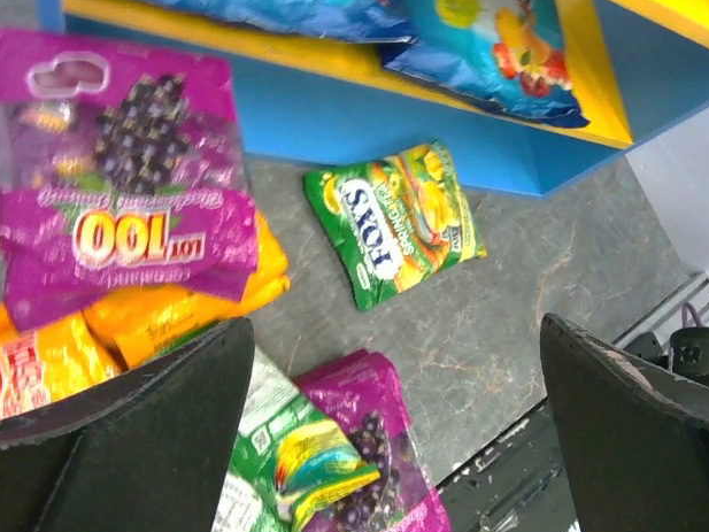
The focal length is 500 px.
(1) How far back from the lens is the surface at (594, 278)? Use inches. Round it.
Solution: I'd estimate 24 inches.
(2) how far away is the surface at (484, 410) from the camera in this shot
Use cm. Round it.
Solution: Estimated at 48 centimetres.
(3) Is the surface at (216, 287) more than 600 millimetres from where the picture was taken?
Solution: No
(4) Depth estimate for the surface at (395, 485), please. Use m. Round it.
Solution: Roughly 0.34 metres from the viewpoint.
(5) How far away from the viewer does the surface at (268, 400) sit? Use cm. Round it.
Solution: About 30 centimetres.
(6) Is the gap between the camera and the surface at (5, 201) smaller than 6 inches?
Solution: No
